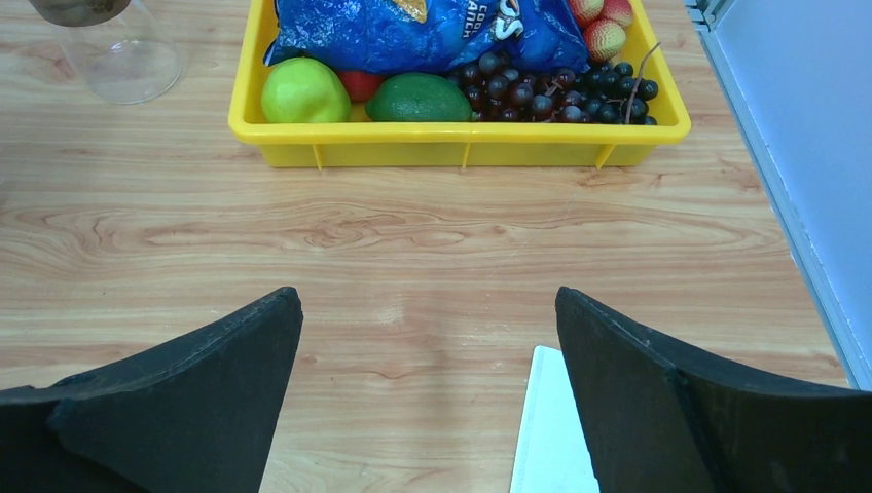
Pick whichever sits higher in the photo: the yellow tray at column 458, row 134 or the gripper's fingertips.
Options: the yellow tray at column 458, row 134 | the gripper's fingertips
the yellow tray at column 458, row 134
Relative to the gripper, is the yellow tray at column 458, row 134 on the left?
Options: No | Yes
No
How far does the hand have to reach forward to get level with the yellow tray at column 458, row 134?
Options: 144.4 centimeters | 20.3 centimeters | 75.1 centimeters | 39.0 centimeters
20.3 centimeters
